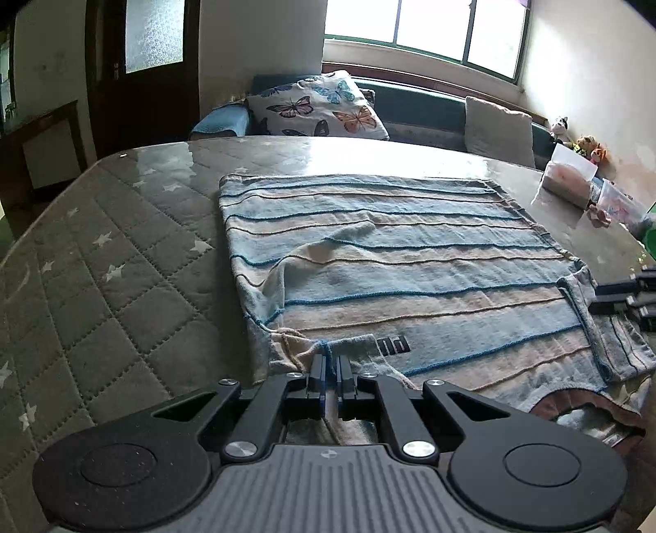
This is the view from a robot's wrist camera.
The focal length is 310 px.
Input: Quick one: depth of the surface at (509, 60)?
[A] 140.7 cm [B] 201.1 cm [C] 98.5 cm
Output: [B]
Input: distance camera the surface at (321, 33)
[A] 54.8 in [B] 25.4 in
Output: [A]
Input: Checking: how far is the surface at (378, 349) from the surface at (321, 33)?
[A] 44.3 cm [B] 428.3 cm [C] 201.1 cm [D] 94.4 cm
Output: [C]
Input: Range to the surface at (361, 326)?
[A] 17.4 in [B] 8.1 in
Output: [B]
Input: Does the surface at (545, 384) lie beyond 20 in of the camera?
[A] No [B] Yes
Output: [A]
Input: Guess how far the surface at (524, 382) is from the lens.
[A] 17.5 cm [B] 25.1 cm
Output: [A]
